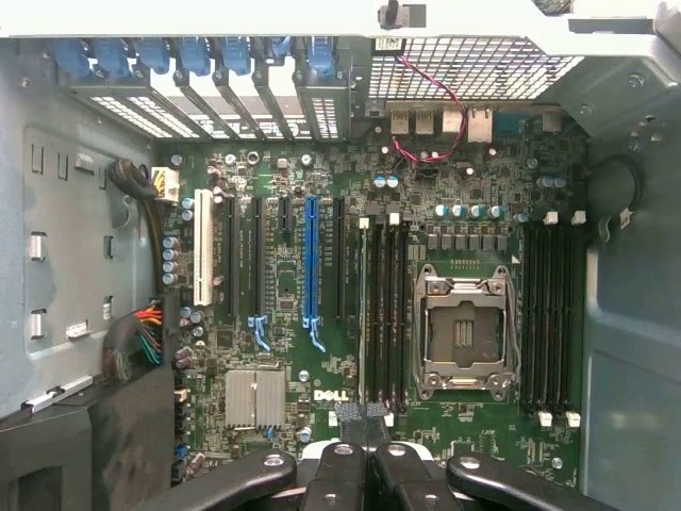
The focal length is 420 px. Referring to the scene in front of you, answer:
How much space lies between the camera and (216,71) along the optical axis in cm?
21.2

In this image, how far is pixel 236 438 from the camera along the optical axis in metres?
0.327

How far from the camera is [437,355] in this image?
0.319 m

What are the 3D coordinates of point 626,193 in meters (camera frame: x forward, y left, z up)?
(0.272, -0.188, 0.044)

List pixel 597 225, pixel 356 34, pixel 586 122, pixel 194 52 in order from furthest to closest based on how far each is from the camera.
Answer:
1. pixel 597 225
2. pixel 586 122
3. pixel 194 52
4. pixel 356 34

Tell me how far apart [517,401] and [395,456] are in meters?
0.254

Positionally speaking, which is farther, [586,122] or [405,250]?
[405,250]

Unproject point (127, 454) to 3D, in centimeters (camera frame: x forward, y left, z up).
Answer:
(24.1, 12.3, -11.2)

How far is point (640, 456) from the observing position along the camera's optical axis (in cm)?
25.8

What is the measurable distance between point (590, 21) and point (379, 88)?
0.120m

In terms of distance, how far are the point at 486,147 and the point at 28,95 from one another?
286 mm

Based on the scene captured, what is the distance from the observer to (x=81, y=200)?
23.9 cm

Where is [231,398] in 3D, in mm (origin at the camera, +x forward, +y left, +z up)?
(317, 82, -105)

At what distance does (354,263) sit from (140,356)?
170mm

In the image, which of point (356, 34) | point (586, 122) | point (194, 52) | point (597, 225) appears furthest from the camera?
point (597, 225)

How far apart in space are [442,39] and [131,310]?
0.260 metres

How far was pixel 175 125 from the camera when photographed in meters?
0.282

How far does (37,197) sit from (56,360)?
8.5 cm

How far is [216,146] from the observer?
0.324m

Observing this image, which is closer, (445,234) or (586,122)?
(586,122)

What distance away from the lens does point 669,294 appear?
23.7 cm

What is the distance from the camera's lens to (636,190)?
10.22 inches
